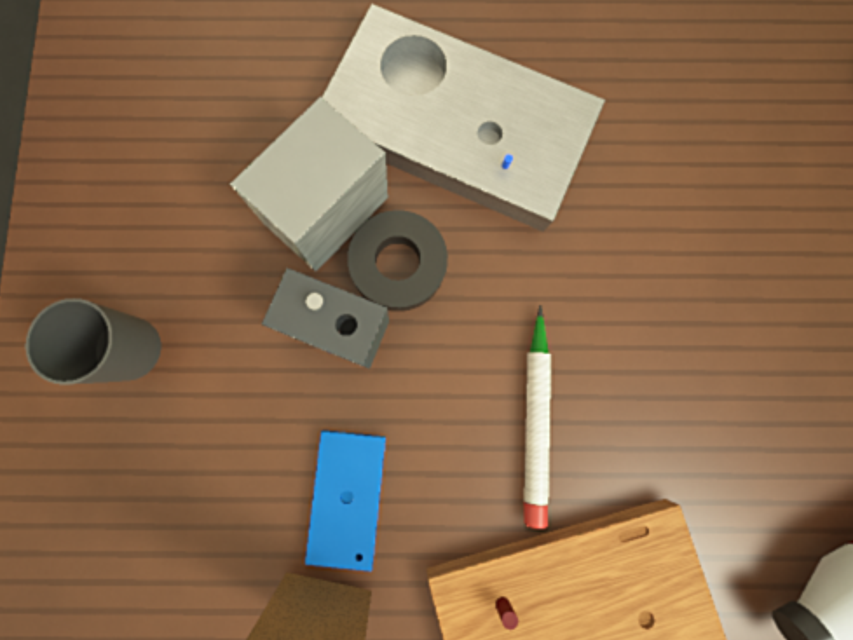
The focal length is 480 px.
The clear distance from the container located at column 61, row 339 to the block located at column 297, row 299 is 8.7 cm.
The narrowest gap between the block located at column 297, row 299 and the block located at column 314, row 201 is 1.4 cm.
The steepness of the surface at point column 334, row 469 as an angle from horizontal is 0°.
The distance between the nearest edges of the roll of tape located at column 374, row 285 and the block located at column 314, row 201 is 0.6 cm.
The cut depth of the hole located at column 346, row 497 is 0.4 cm.
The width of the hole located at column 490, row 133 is 1.8 cm.
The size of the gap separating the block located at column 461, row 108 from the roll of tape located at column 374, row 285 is 3.3 cm.
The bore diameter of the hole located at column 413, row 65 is 4.9 cm.
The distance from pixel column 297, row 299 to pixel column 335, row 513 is 14.5 cm.
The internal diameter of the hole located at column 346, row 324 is 1.3 cm.
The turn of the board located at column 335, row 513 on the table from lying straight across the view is 85°.
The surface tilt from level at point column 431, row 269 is 0°.
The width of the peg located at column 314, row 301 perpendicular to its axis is 0.9 cm.
